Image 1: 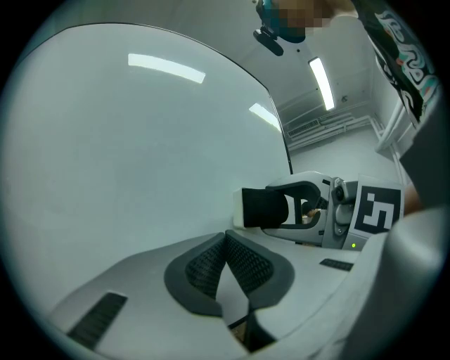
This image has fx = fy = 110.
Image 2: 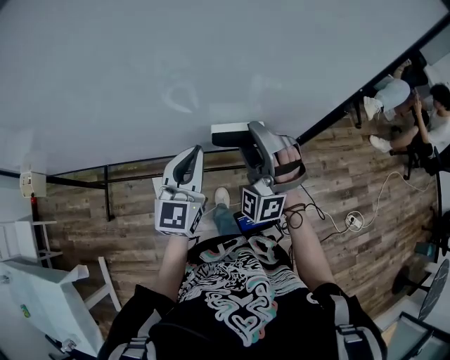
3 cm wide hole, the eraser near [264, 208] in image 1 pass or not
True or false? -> False.
